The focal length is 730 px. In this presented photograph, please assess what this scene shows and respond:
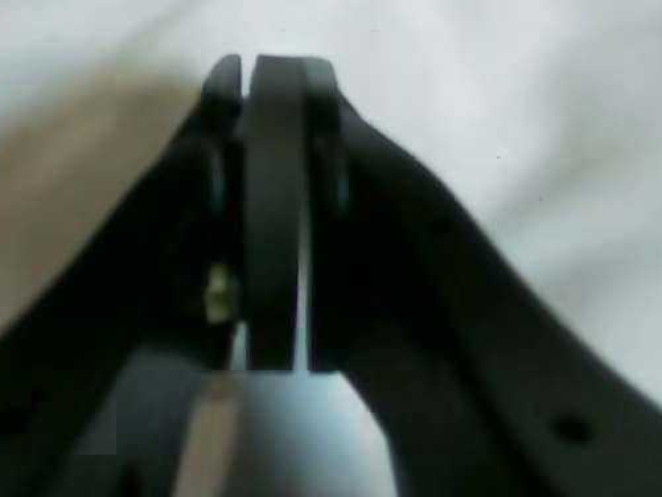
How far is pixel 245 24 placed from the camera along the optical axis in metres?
0.170

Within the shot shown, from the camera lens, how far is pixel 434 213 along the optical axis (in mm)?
83

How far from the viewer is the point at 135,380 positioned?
6.8cm

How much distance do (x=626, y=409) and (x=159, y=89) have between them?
13.4 centimetres

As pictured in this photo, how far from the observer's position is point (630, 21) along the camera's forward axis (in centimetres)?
17.4

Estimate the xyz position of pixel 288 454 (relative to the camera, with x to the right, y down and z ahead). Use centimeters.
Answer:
(-0.9, 4.3, 15.9)

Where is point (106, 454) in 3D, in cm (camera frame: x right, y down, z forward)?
(-2.0, 1.8, 6.4)

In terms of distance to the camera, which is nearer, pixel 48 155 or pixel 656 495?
pixel 656 495

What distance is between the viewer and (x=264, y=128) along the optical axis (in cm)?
9.3

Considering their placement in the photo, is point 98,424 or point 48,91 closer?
point 98,424

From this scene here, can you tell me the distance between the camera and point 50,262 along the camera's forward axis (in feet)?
0.525

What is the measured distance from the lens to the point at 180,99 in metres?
0.167

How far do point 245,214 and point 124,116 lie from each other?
9.0cm

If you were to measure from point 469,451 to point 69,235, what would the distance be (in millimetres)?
121

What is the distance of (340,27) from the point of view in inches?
6.73

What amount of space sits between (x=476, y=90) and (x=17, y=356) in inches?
5.13

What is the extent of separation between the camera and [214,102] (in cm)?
10.2

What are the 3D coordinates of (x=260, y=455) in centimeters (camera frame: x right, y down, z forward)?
(-1.5, 4.3, 15.9)

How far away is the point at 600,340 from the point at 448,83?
0.216ft
